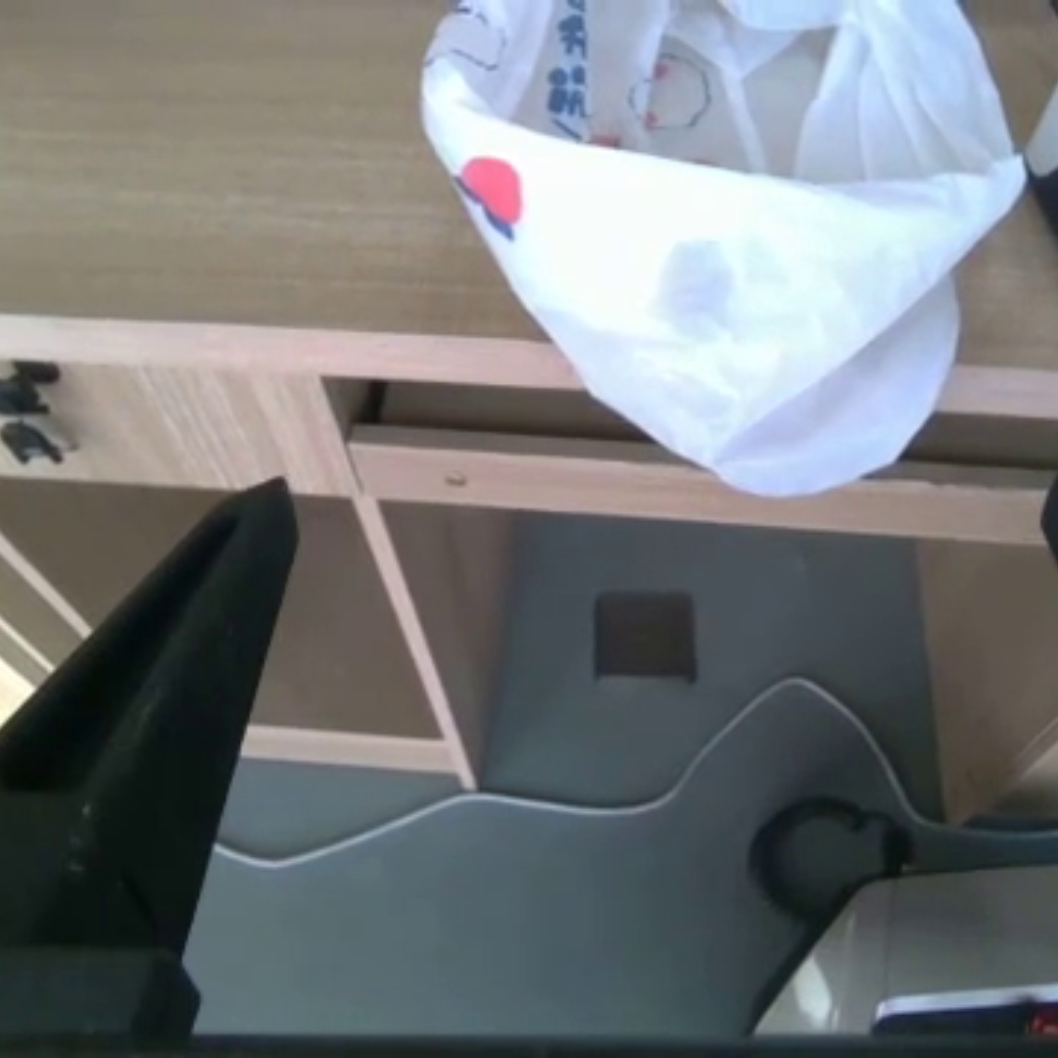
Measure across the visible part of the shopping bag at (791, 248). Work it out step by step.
Actual span ≈ 18.7 cm
Edges: (492, 248), (968, 248)
Span in pixels = 968 - 492 = 476 px
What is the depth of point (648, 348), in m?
0.340
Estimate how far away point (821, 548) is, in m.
1.176
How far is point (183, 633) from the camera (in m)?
0.101
